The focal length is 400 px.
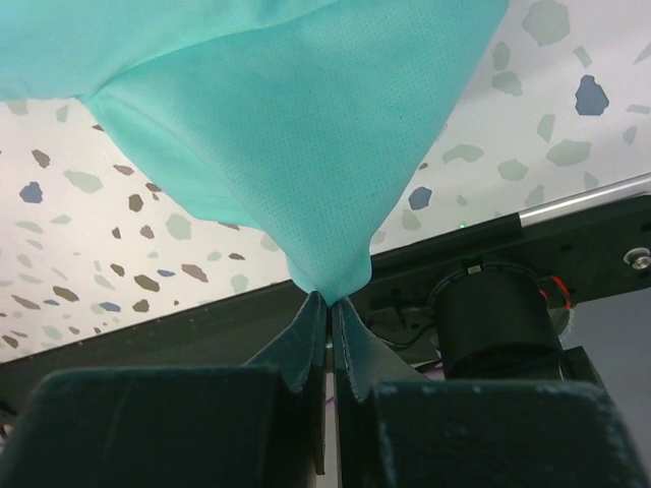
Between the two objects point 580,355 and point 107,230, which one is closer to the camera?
point 580,355

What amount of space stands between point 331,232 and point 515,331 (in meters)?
0.113

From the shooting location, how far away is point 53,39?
16.0 centimetres

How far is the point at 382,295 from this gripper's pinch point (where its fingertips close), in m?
0.123

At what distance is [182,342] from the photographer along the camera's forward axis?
33.1cm

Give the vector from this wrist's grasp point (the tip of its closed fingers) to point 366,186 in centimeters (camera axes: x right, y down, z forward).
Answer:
(1.5, -4.4, 1.2)

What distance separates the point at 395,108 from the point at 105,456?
6.20 inches

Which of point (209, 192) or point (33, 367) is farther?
point (33, 367)

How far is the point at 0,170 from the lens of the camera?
221 millimetres

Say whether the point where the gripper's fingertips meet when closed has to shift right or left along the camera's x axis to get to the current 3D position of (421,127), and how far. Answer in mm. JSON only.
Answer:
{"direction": "right", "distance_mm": 38}

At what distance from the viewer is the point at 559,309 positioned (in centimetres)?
26.9

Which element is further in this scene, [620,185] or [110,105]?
[620,185]

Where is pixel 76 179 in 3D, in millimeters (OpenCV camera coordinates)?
(-144, -40, 223)

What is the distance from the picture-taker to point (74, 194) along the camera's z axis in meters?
0.231

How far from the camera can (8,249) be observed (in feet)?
0.876

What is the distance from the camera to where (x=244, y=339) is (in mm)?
321

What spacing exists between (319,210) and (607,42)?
136 mm

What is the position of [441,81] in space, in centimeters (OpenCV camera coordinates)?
(4.3, -6.7, 15.8)

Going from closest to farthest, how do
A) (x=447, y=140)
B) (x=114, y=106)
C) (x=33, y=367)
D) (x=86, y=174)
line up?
(x=114, y=106), (x=447, y=140), (x=86, y=174), (x=33, y=367)

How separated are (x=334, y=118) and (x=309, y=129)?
0.037ft

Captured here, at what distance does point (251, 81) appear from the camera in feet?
0.525

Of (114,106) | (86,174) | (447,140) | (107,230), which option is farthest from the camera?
(107,230)

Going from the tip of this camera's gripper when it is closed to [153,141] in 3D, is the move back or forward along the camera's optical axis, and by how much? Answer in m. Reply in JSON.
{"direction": "forward", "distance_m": 0.032}

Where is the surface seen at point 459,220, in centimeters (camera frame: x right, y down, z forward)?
(7.2, -1.7, 22.9)

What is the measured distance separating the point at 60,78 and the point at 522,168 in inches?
8.65

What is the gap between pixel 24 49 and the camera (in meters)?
0.164

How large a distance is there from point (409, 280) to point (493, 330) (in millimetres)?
67
